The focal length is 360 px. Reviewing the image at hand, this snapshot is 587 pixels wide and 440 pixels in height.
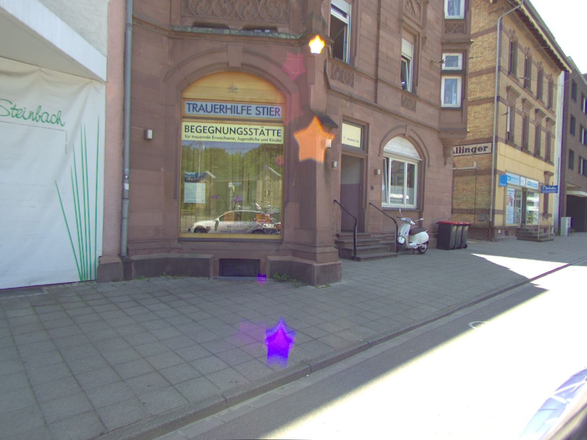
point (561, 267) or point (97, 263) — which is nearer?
point (97, 263)

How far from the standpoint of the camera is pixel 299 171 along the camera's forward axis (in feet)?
23.6

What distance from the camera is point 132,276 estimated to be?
619 cm

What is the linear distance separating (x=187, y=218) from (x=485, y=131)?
1879 cm

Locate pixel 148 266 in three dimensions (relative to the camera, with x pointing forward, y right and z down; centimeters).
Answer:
(643, -262, 81)

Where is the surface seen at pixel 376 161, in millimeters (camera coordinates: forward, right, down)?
(11808, 2629, -1800)

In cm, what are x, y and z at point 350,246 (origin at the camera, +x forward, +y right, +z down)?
(1018, 154, 71)

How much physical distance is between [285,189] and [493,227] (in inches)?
666

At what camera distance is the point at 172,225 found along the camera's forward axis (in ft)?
22.6

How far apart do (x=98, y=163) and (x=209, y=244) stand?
8.00ft

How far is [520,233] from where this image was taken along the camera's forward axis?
2287cm

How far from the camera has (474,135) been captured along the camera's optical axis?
21.1m

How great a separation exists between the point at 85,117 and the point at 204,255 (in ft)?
10.0

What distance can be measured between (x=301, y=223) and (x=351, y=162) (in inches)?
213

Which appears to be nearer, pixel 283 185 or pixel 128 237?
pixel 128 237

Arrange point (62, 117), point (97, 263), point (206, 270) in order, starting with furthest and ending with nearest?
1. point (206, 270)
2. point (97, 263)
3. point (62, 117)

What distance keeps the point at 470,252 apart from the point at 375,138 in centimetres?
554

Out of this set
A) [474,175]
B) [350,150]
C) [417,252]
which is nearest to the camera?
[350,150]

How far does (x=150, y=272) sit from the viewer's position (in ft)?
21.2

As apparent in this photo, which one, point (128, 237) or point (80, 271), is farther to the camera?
point (128, 237)

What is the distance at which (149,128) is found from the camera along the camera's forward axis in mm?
6538

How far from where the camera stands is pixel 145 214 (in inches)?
259

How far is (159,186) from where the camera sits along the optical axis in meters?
6.77
